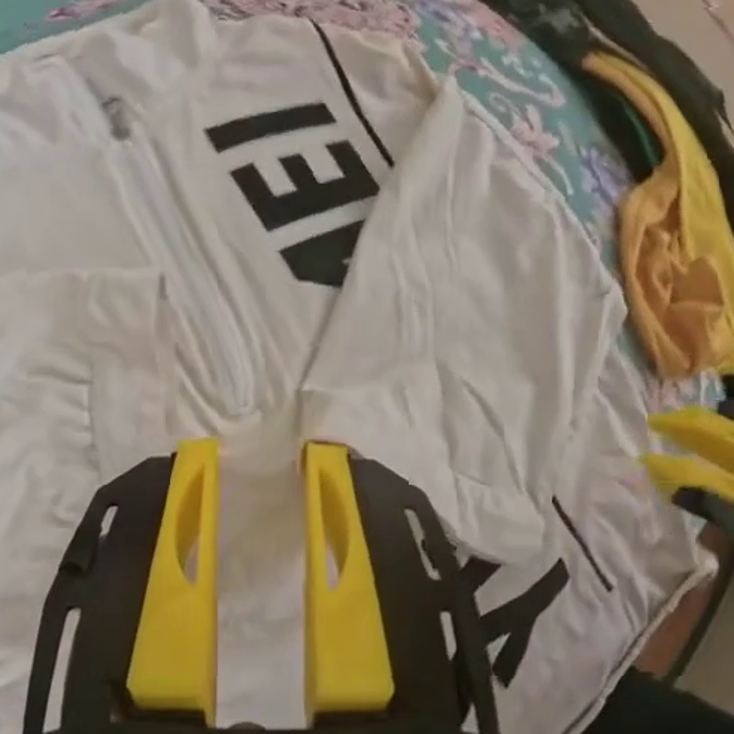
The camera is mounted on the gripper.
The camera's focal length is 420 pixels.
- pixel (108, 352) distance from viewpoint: 0.200 meters
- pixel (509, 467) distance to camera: 0.281 meters
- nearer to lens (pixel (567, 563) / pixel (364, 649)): pixel (364, 649)
